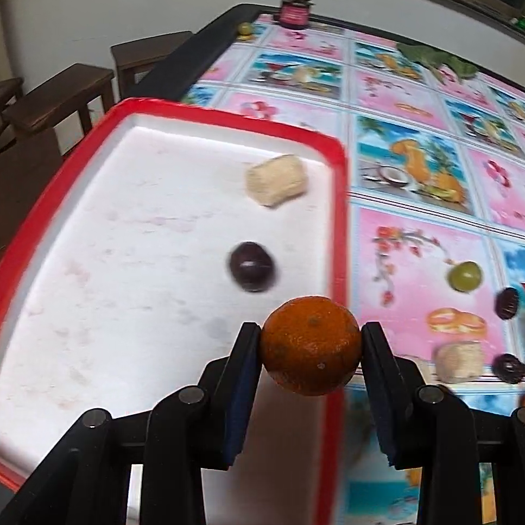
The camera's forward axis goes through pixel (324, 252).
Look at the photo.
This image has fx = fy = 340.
Find the pale chunk in the camera frame (x forward, y right, z up) and report its coordinates in centimeters.
23.3, -2.3, 4.6
